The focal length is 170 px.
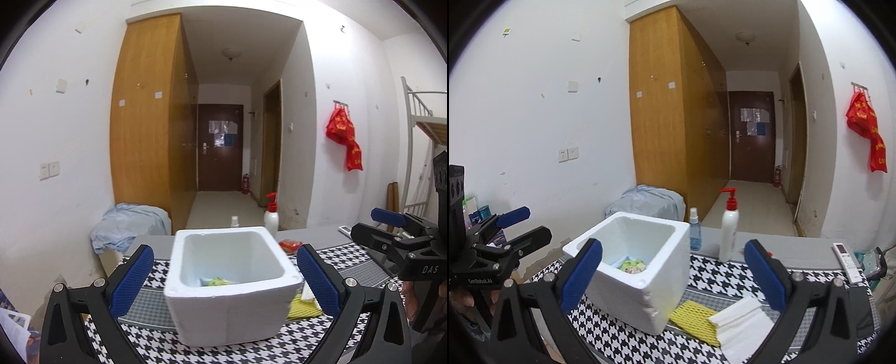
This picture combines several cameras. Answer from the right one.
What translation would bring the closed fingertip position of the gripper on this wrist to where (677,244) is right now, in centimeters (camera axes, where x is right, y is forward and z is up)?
(0.5, 13.4, -4.9)

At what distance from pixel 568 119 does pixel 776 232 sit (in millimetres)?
2354

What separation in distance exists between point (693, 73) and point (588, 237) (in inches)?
71.61

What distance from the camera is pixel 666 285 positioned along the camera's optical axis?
23.7cm

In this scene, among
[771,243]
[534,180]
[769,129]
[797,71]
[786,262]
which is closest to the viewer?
[786,262]

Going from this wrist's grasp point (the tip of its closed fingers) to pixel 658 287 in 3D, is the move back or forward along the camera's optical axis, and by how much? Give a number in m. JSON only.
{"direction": "forward", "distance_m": 0.081}

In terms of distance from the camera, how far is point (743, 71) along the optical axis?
2.915 metres

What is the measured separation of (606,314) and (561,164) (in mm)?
1102

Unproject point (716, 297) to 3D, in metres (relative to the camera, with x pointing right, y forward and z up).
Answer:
(0.096, 0.315, -0.233)

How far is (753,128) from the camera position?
10.699ft

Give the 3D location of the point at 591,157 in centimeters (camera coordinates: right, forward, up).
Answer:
(-66.6, 127.5, 26.8)

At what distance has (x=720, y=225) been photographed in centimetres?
203.0

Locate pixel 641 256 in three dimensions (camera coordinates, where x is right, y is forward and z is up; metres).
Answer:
(-0.074, 0.375, -0.154)

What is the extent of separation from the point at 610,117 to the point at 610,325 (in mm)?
1526

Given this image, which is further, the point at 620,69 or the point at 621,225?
the point at 620,69

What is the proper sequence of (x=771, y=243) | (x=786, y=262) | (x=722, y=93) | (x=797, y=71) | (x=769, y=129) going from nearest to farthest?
(x=786, y=262)
(x=771, y=243)
(x=797, y=71)
(x=722, y=93)
(x=769, y=129)

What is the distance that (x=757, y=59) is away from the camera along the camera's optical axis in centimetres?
218.9

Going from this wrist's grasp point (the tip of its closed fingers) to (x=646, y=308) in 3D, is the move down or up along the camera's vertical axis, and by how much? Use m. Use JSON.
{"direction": "down", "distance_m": 0.128}

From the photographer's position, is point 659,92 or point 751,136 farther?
point 751,136

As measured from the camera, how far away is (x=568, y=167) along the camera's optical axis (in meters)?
1.090

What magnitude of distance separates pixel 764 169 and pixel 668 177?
277.9 centimetres

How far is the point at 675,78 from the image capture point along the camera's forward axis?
4.209 feet

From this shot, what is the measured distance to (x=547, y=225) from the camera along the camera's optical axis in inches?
37.85

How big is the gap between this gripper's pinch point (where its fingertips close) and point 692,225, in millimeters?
352

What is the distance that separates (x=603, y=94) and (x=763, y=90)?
3312mm

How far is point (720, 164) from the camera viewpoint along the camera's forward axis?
112.40 inches
